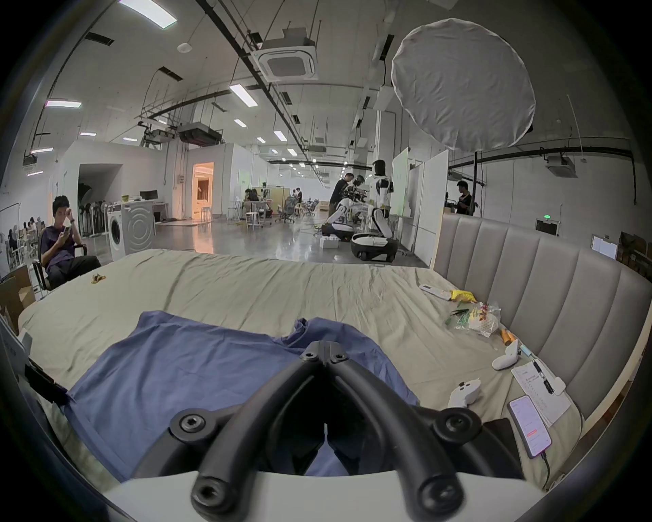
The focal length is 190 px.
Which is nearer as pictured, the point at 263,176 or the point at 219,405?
the point at 219,405

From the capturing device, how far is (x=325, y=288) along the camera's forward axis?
733mm

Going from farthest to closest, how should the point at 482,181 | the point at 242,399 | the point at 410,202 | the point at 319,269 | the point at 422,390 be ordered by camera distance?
the point at 482,181 → the point at 410,202 → the point at 319,269 → the point at 422,390 → the point at 242,399

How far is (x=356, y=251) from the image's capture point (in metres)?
2.922

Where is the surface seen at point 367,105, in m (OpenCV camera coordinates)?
(1.403, -5.301, 5.048)

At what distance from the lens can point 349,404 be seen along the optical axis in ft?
0.223

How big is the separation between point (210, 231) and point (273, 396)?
211.87 inches

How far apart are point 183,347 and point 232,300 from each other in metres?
0.251

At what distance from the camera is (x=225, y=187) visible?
5.998m

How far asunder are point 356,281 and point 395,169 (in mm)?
4085

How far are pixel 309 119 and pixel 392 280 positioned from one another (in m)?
7.913

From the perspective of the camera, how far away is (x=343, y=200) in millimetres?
3704

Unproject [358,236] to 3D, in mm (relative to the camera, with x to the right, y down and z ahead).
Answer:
(521, -401, 3078)

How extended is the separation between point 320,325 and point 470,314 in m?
0.508

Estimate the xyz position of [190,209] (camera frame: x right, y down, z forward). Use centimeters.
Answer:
(-520.3, -197.3, 603.0)

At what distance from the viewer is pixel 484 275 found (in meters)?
0.602

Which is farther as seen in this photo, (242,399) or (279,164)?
(279,164)

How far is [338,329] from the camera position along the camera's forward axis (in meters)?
0.436

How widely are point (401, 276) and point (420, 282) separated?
0.110 metres

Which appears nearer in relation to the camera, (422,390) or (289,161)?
(422,390)

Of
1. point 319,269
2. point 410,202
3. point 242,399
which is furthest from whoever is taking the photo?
point 410,202

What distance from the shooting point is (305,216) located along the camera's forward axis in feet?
23.073

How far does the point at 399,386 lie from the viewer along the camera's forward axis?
0.301 m
